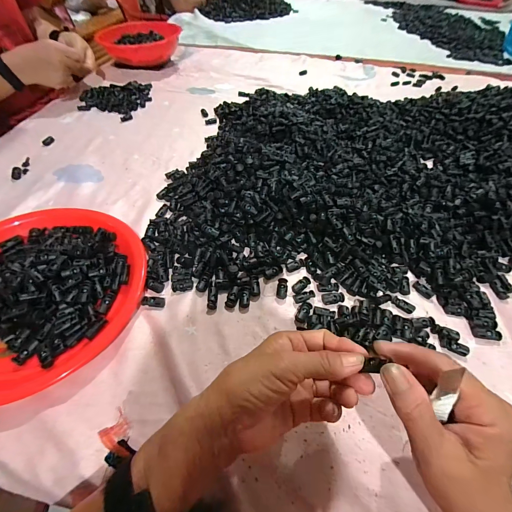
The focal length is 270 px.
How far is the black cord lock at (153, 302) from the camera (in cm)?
34.1
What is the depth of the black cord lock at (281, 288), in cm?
36.3
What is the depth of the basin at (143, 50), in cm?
83.6
